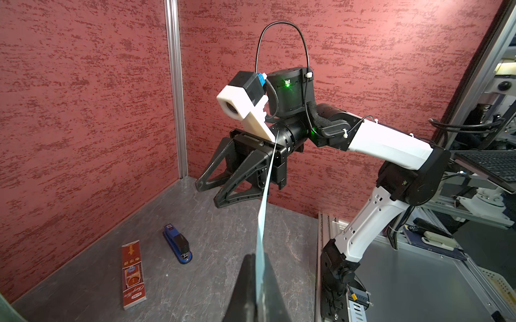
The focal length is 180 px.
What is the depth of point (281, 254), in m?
0.65
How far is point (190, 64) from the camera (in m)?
0.79
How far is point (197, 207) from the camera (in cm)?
79.6
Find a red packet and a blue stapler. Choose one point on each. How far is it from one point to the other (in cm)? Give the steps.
Red packet: at (133, 287), depth: about 48.4 cm
Blue stapler: at (178, 243), depth: about 57.6 cm
Difference across the image: about 10.9 cm
Depth difference = 57.6 - 48.4 = 9.2 cm
Total distance = sqrt(difference across the image^2 + depth difference^2) = sqrt(10.9^2 + 9.2^2) = 14.3 cm
